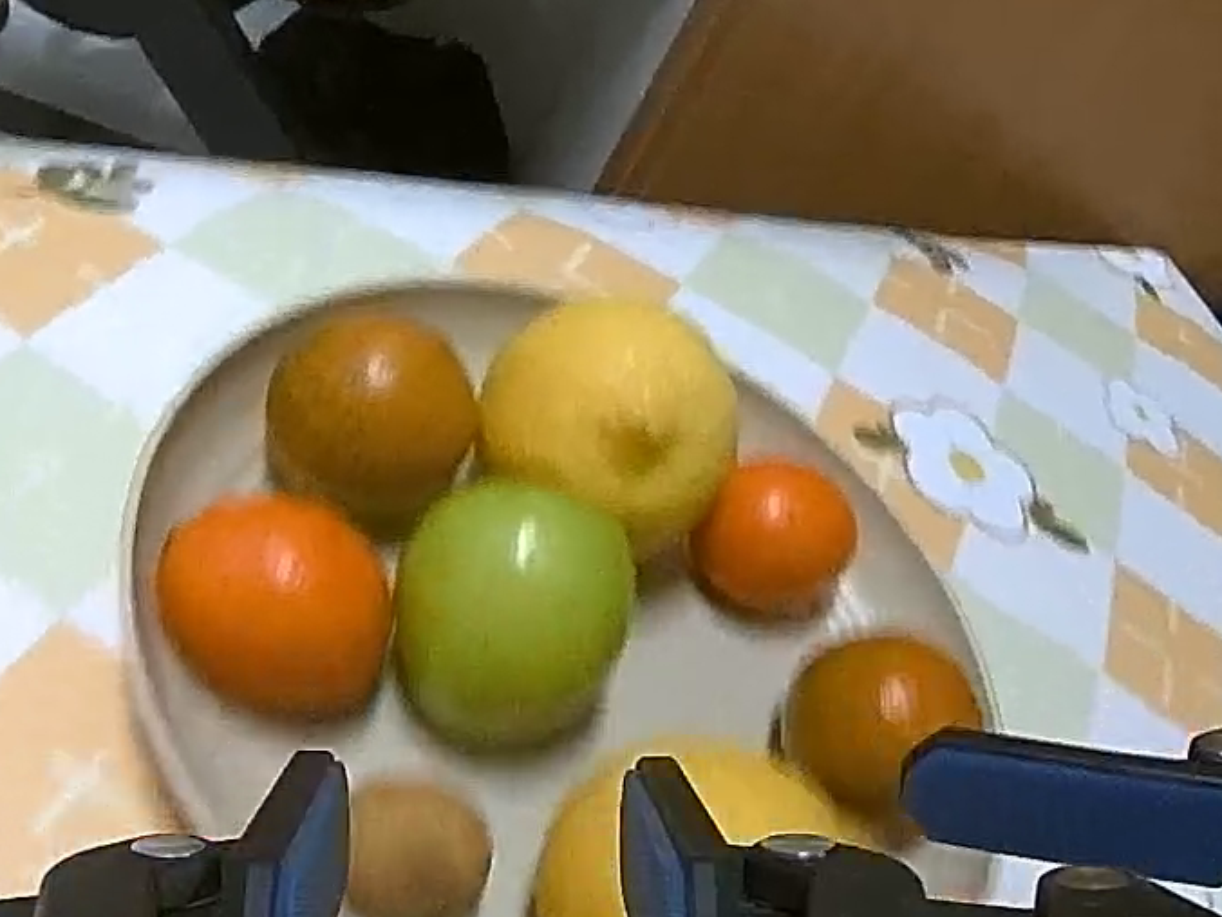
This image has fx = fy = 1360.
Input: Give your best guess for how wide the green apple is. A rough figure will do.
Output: Something like 4 cm.
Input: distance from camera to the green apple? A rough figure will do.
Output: Roughly 24 cm.
